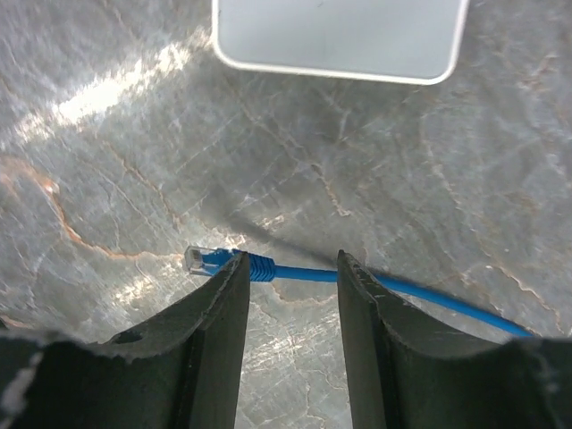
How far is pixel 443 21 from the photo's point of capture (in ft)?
0.523

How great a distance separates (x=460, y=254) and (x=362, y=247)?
62 mm

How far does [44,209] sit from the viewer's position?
0.617 ft

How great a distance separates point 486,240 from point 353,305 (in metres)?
0.159

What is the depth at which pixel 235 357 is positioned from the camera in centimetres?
11.2

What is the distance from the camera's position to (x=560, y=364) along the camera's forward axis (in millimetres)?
31

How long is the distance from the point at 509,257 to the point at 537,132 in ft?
0.250

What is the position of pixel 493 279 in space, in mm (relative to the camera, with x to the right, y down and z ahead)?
(130, 41, 236)

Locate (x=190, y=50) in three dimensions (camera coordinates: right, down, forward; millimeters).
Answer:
(-42, -72, 172)

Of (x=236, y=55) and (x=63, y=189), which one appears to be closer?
(x=236, y=55)

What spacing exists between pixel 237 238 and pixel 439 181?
11.4 cm

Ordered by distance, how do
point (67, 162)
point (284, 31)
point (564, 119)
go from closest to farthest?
point (284, 31) < point (67, 162) < point (564, 119)

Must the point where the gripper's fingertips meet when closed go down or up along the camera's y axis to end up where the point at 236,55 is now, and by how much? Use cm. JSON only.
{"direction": "up", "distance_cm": 8.2}

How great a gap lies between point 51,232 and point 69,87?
71mm

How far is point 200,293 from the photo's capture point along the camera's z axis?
0.343 feet

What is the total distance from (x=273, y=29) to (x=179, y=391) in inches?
5.40

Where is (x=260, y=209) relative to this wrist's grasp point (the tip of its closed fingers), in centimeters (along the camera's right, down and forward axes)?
(-1.6, -2.1, 5.2)

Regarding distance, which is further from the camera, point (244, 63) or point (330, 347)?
point (330, 347)

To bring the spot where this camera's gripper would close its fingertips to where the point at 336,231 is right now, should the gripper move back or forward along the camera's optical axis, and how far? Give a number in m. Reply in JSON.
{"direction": "forward", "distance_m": 0.062}

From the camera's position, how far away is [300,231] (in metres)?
0.209

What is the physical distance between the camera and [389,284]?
22.5 cm

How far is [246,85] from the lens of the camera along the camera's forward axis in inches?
7.08

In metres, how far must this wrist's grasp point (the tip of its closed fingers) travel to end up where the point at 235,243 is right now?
0.064

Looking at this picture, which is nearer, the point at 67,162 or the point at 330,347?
the point at 67,162

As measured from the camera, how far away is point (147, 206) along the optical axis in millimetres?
194

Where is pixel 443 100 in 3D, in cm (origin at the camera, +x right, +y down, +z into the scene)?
(8.0, -5.8, 19.3)

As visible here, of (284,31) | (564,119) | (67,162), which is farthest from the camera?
(564,119)
